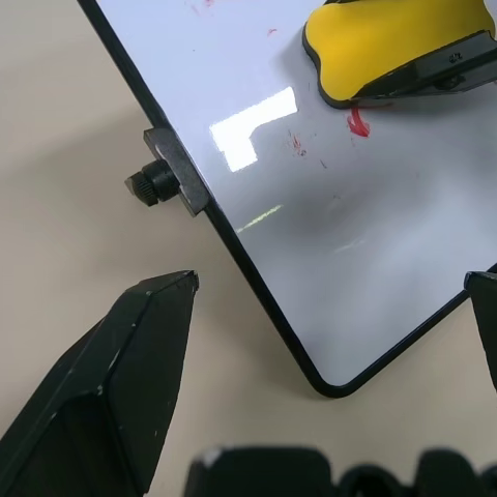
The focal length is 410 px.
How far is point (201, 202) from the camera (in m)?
0.134
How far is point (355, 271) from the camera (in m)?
0.154
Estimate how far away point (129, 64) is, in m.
0.129
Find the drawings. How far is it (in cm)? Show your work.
Location: (358, 123)
Endpoints: (350, 113), (365, 137)
Span in the image = sqrt((365 - 350)**2 + (137 - 113)**2) = 28 px
Real span ~ 1.1 cm
Depth = focal length * real span / span in the image = 410 * 1.1 / 28 = 16.1 cm
